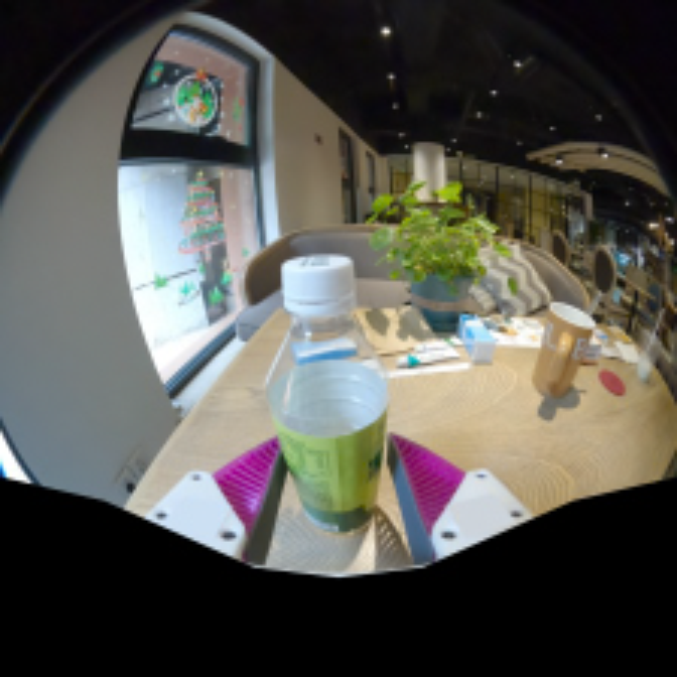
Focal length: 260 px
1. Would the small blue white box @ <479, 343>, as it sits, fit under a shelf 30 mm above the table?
no
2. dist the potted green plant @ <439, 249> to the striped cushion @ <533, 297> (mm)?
1045
